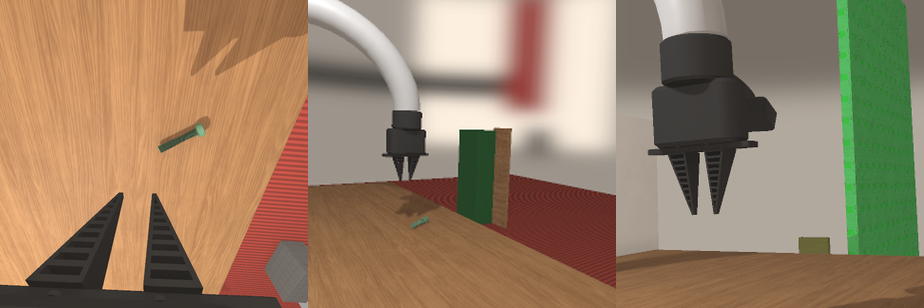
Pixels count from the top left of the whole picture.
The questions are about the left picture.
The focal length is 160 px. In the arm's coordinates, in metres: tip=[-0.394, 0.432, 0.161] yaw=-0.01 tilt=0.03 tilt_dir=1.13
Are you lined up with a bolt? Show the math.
Bolt: at (182, 138)
Where the gripper would land: (147, 140)
Error right in the image ≈ 0.051 m
Error up in the image ≈ 0.010 m
Image right, in the arm's axes = (cos(yaw), sin(yaw)) = (cos(-0.01), sin(-0.01)) = (1.000, -0.010)
Image up, in the arm's axes = (-sin(yaw), cos(yaw)) = (0.010, 1.000)
Move = error right × image right + error up × image up = 0.051 × (1.000, -0.010) + 0.010 × (0.010, 1.000) = (0.051, 0.009) m
Target = tip + move = (-0.394, 0.432) + (0.051, 0.009) = (-0.343, 0.441) m
Distance to move = √(0.051² + 0.009²) = 0.052 m
Lined up (within 0.02 m)? 0.052 ≥ 0.02, so no
